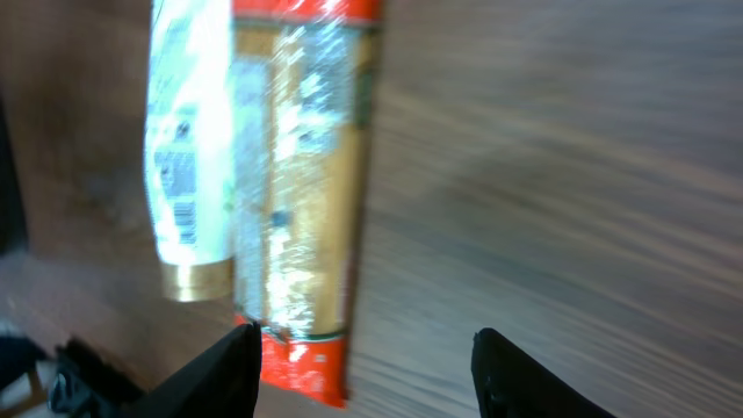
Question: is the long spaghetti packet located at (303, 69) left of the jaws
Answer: Yes.

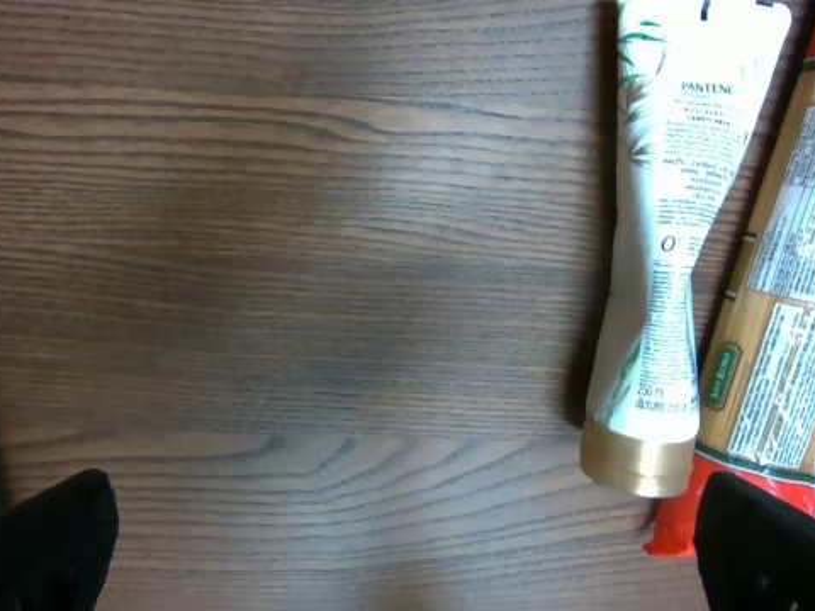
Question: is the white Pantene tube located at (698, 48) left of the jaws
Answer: No.

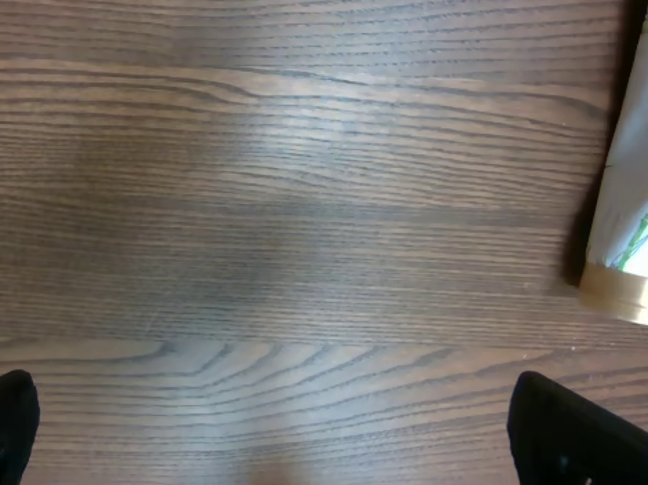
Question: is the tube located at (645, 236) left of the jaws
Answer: No.

